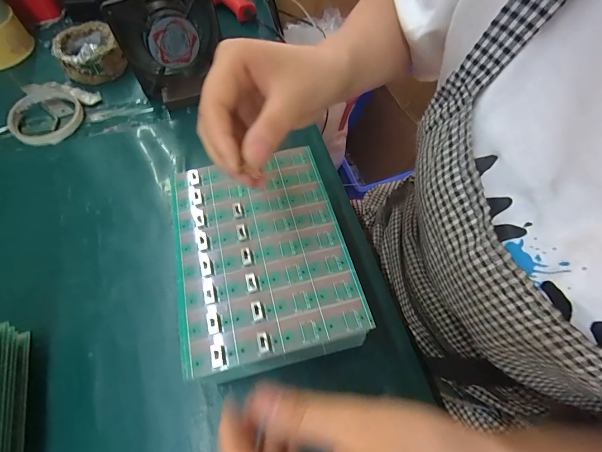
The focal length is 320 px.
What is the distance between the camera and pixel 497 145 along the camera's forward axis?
199mm

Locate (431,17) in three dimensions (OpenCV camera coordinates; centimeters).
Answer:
(10.4, -16.6, 25.7)

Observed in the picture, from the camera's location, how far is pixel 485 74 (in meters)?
0.20

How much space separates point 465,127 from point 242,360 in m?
0.20

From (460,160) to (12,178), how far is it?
460mm

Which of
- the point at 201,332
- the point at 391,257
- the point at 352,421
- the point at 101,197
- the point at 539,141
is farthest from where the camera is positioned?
the point at 391,257

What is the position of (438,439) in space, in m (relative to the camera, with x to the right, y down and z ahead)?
(0.065, 0.101, 0.152)

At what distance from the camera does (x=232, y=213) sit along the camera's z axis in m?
0.26

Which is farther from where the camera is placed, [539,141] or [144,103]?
[144,103]

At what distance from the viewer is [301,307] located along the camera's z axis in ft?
0.73

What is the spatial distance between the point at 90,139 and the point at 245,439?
39.3 centimetres

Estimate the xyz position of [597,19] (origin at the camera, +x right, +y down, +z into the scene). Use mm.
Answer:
(147, -102, 160)

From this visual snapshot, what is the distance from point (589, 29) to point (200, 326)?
27.7cm

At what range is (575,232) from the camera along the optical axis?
0.17 meters

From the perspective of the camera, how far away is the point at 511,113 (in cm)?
19.2

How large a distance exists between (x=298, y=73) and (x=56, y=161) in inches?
13.35

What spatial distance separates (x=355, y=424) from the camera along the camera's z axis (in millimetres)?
158

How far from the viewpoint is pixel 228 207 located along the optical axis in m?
0.26

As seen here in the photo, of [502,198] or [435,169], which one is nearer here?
[502,198]

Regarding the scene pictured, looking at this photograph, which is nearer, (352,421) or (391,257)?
(352,421)

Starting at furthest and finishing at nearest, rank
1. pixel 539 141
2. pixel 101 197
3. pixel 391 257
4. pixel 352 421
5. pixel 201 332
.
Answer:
pixel 391 257 > pixel 101 197 > pixel 201 332 > pixel 539 141 > pixel 352 421

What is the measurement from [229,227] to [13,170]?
30.7 cm

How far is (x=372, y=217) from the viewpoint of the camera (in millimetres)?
463
